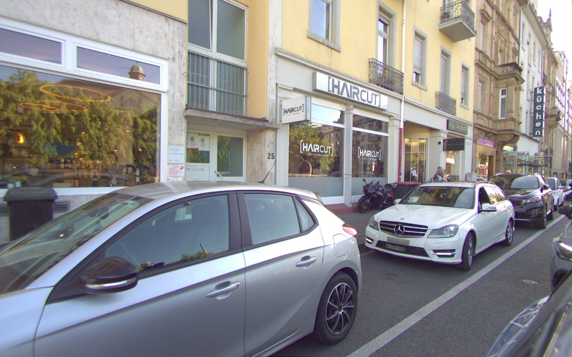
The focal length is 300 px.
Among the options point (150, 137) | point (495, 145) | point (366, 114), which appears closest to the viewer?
point (150, 137)

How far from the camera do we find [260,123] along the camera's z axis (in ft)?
24.0

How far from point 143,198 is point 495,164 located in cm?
2513

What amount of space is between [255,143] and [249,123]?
0.85 m

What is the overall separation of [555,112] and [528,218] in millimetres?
37532

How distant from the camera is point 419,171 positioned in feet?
56.2

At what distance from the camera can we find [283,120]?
794 centimetres

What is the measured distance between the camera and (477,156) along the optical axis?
18494 mm

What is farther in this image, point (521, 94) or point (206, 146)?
point (521, 94)

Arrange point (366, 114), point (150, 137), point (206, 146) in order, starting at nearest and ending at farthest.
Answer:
point (150, 137) → point (206, 146) → point (366, 114)

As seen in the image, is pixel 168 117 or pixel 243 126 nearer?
pixel 168 117

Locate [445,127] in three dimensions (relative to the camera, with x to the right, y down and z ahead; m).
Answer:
(8.29, -2.33, 15.04)

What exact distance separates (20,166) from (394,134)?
43.4ft

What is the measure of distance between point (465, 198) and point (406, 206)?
173cm

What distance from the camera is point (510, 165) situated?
84.1 ft

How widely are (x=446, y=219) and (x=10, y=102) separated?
610 inches

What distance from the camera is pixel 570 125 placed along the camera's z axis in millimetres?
53009

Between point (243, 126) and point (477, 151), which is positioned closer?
point (243, 126)

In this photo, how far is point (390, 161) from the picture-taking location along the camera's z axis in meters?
12.1

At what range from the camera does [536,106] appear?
30.3m

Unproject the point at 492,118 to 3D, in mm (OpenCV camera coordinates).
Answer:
(14465, -3724, 20305)

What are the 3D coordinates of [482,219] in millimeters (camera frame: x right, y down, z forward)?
(3558, 758, 5257)

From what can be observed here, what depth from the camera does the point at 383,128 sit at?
11.9 metres
